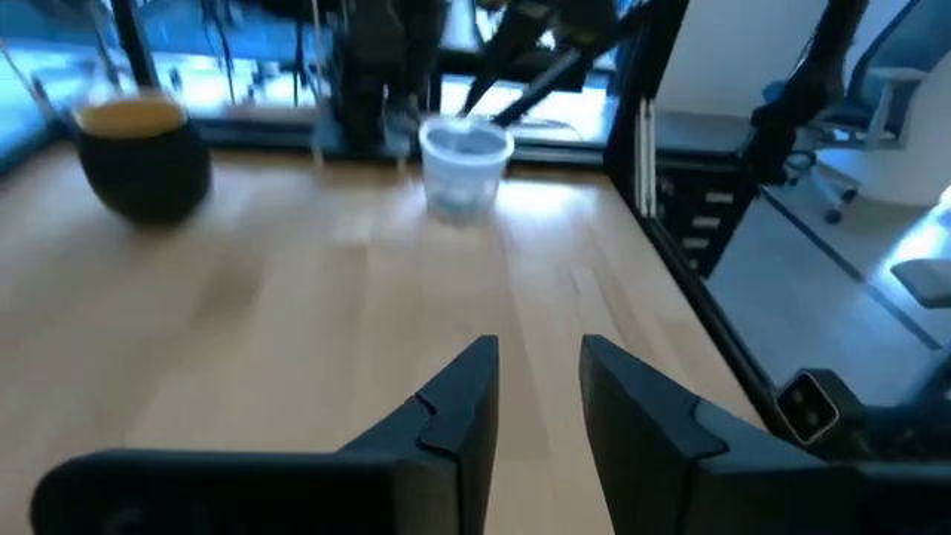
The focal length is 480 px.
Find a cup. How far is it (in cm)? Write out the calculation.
Position in the image: (143, 150)
Edges: (131, 97), (159, 225)
Apparent size = sqrt((159 - 131)^2 + (225 - 97)^2) = 131 px
Real size: about 12.1 cm
Distance = focal length * real size / apparent size = 480 * 12.1 / 131 = 44.3 cm
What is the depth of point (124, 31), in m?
1.816
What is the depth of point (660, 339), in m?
0.451
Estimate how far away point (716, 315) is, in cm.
47.9
